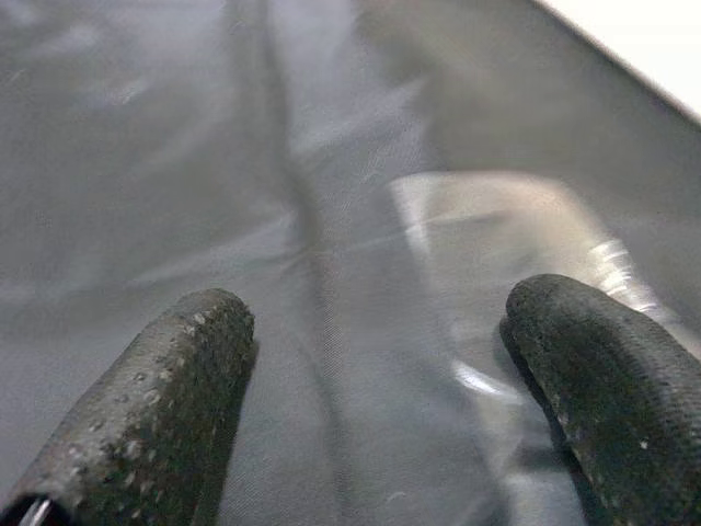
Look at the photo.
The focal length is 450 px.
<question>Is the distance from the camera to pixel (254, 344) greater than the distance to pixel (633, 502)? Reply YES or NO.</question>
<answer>YES</answer>
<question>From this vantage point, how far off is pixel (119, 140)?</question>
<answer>16.1 centimetres</answer>
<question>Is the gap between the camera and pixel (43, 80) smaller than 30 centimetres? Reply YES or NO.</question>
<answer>YES</answer>
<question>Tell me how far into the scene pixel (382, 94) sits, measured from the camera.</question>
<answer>19.7 centimetres</answer>
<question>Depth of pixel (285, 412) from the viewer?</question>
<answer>9.8 centimetres</answer>
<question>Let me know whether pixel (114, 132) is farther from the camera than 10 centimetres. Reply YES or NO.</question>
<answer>YES</answer>
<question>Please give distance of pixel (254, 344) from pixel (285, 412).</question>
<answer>1.9 centimetres</answer>
